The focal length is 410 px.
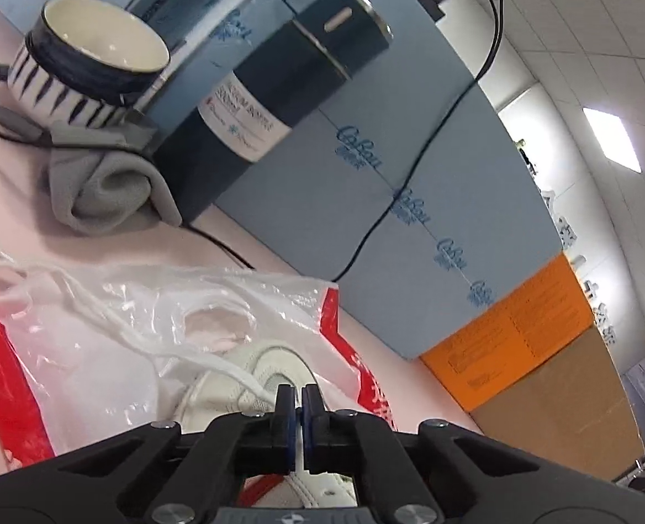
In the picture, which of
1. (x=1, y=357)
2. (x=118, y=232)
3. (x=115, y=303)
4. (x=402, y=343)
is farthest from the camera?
(x=402, y=343)

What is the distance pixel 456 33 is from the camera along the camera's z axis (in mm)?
3485

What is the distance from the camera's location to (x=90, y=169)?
204 mm

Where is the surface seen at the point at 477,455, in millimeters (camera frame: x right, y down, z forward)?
(35, 41, 79)

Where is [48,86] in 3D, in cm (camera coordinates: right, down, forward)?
(-17.9, -12.2, 21.4)

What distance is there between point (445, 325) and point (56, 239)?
1.574ft

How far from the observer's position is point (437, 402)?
579 mm

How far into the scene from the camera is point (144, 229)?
0.922ft

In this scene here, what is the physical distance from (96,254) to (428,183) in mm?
323

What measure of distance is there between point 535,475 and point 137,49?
0.37m

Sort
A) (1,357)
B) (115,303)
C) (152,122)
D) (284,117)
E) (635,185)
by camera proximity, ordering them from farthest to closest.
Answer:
1. (635,185)
2. (152,122)
3. (284,117)
4. (115,303)
5. (1,357)

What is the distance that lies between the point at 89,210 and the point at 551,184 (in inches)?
185.76

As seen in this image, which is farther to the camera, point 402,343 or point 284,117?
point 402,343

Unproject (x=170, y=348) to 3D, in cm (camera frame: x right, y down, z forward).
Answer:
(-7.8, 4.4, 19.9)

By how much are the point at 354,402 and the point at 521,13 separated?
3.84 m

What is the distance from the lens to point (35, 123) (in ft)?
0.75

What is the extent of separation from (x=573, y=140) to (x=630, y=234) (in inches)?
50.54

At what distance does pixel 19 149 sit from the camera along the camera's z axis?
0.21 metres

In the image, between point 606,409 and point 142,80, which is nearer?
point 142,80

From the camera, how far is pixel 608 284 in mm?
4456

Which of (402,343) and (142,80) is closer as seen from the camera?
(142,80)

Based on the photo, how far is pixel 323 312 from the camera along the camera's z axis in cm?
36.9

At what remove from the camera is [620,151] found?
9.651 feet
